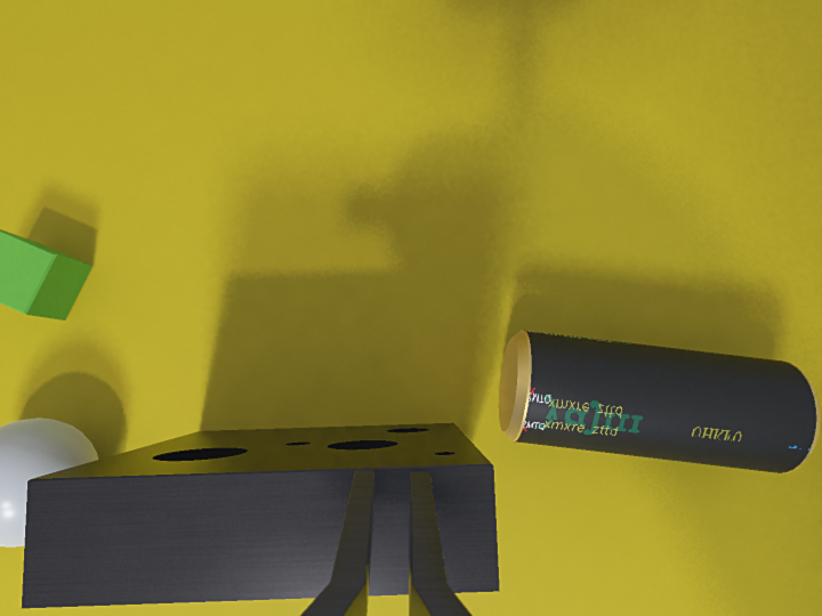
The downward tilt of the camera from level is 83 degrees.
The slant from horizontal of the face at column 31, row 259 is 0 degrees.
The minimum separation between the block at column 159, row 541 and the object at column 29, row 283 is 9.3 cm.
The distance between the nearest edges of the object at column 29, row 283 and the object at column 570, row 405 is 22.3 cm.
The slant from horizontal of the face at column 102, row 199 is 0 degrees.
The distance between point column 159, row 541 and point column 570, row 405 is 16.4 cm.
